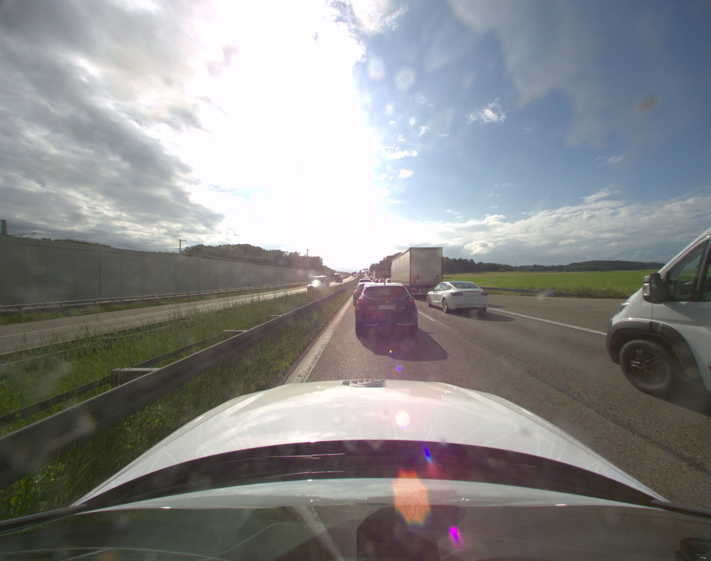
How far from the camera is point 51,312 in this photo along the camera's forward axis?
1592cm

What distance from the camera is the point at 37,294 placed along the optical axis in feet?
66.2

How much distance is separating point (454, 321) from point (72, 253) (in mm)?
31156

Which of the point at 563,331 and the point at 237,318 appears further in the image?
the point at 563,331

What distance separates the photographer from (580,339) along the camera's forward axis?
6.48 m

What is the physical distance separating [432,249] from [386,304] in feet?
48.7

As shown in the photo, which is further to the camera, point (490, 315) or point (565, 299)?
point (565, 299)

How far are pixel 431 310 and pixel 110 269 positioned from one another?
3090 centimetres

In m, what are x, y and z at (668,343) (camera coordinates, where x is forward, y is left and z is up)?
(3.18, -3.68, -0.76)

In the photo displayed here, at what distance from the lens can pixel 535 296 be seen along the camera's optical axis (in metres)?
22.2

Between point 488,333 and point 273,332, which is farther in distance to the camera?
point 488,333

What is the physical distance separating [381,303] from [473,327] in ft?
10.9

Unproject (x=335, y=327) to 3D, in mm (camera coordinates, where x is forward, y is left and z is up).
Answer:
(8624, 815, -1566)

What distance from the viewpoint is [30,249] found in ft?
65.2

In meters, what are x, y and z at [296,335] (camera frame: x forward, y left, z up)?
(6.20, 1.50, -1.30)

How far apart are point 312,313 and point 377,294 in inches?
96.7

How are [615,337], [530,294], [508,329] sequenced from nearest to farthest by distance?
[615,337], [508,329], [530,294]

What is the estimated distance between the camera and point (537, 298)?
19.3m

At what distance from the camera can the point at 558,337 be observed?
6687 millimetres

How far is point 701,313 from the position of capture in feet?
9.54

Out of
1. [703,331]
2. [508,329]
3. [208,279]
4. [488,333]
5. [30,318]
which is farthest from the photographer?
[208,279]

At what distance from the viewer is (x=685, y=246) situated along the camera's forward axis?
311 centimetres

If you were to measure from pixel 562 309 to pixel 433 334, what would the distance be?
9.40 meters
